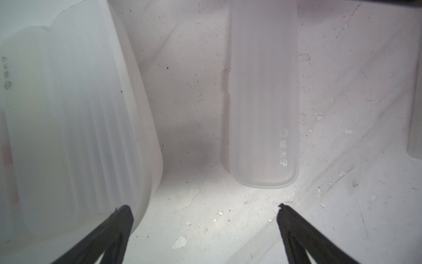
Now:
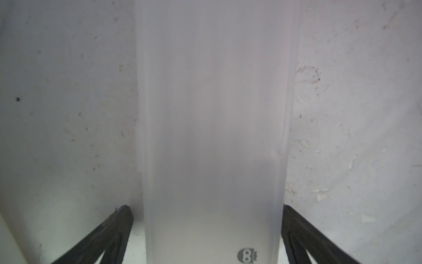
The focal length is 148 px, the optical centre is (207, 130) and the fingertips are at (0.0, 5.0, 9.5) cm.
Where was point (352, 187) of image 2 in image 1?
[336, 112]
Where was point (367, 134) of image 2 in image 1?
[338, 84]
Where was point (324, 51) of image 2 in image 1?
[310, 47]
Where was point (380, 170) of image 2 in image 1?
[349, 103]
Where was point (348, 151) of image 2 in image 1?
[330, 93]
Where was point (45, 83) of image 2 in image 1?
[181, 61]
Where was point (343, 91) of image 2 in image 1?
[322, 64]
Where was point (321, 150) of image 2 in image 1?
[315, 92]
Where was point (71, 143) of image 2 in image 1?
[189, 88]
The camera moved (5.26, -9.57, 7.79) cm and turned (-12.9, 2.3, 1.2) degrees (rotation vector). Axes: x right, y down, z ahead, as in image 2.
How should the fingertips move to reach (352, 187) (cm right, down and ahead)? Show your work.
Same point in image 1: (336, 112)
Lens distortion: small
Without the rotation = (336, 112) rotated by (12.9, -2.3, -1.2) degrees = (332, 75)
Parallax in y = 75 - 187 = -112 px
Pixels from centre = 75 - 130 = -55 px
Depth = (focal length × move down - pixels from centre × move ahead) / parallax = (148 × (-9.57) - (-55) × 7.79) / (-112) = (-1416.36 - (-428.45)) / (-112) = -987.91 / (-112) = 8.8 cm
Right of the camera ≈ 8.6 cm
Down from the camera ≈ 3.2 cm
From the fingertips = (right, down, depth) - fingertips = (8.6, 3.2, 8.8) - (0.0, 5.0, 9.5) = (8.6, -1.8, -0.7) cm
Between the fingers? no
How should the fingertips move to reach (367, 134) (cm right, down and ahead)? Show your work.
Same point in image 1: (338, 84)
Lens distortion: small, but non-square pixels can throw off triangulation
Depth by eye ≈ 8.9 cm
Right of the camera = (x - centre x) × depth / focal length = (367 - 207) × 8.9 / 148 = 9.6 cm
Down from the camera = (y - centre y) × depth / focal length = (134 - 130) × 8.9 / 148 = 0.2 cm
From the fingertips = (right, down, depth) - fingertips = (9.6, 0.2, 8.9) - (0.0, 5.0, 9.5) = (9.6, -4.8, -0.6) cm
Between the fingers? no
